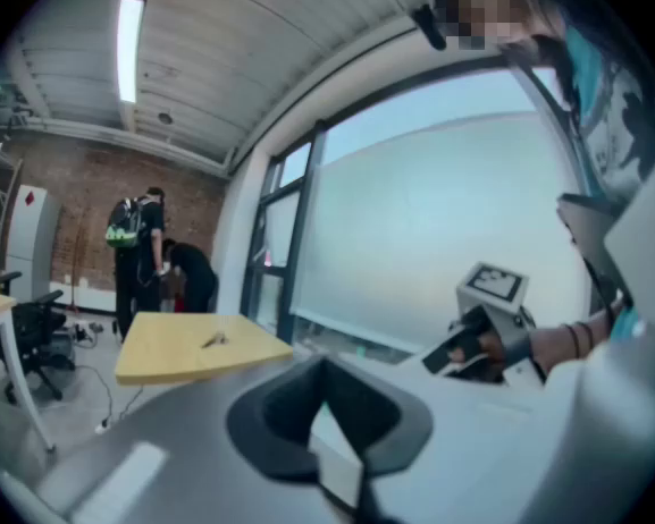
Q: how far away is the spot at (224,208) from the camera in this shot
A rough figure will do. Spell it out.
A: two hundred fifty-five centimetres
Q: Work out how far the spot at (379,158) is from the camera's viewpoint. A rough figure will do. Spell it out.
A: one hundred five centimetres
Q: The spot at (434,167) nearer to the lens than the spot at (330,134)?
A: yes
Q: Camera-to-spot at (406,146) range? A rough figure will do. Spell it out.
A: ninety-three centimetres
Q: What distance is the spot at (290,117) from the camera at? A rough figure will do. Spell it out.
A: one hundred forty-seven centimetres
